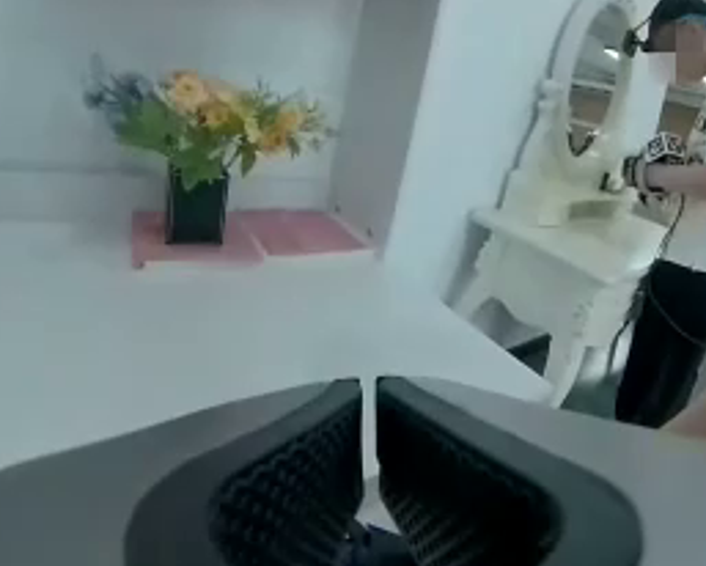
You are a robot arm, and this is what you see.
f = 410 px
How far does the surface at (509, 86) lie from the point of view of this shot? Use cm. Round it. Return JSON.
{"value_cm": 105}

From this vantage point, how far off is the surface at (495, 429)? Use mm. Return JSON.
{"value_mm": 86}

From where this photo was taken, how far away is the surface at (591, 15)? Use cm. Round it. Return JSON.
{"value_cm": 103}

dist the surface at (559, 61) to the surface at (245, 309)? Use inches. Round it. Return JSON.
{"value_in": 47}

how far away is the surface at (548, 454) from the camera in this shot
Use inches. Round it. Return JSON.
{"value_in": 3}

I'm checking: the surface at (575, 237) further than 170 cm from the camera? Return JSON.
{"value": false}

